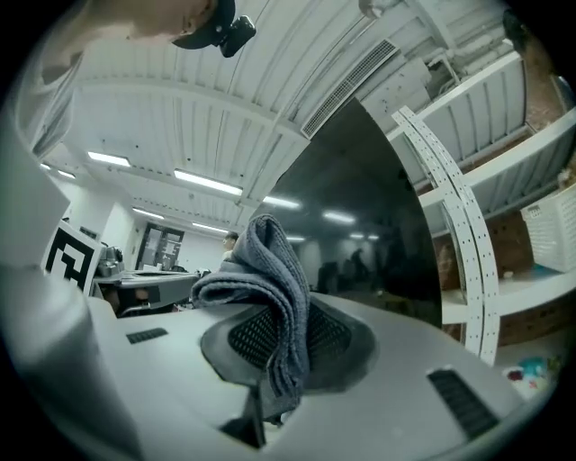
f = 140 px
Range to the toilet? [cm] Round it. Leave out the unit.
no toilet visible
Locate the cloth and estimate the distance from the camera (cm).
column 269, row 298, 8 centimetres
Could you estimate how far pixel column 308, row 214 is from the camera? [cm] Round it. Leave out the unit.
47
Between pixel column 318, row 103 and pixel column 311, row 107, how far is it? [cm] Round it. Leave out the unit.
9
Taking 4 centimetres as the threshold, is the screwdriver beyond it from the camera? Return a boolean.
not visible
